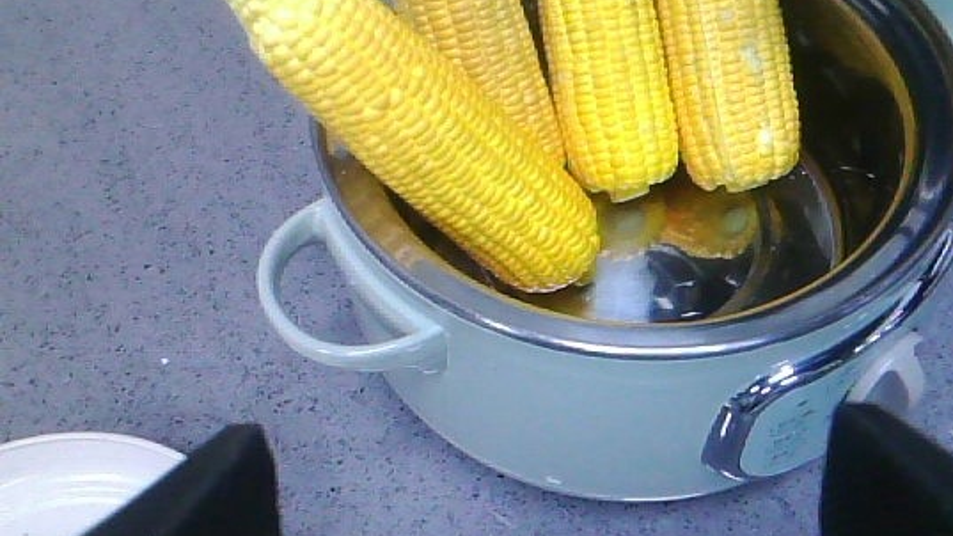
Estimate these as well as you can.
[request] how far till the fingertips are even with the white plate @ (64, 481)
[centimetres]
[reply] 20.5 cm
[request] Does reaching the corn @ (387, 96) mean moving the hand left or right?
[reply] left
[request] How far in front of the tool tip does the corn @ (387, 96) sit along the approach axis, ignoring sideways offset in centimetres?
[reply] 17.7 cm
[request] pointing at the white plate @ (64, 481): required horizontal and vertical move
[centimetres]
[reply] 19.7 cm left and 15.3 cm down
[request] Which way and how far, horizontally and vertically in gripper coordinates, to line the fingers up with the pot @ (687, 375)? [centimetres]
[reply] 4.4 cm right and 6.2 cm down
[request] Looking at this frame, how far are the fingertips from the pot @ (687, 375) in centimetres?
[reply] 15.2 cm
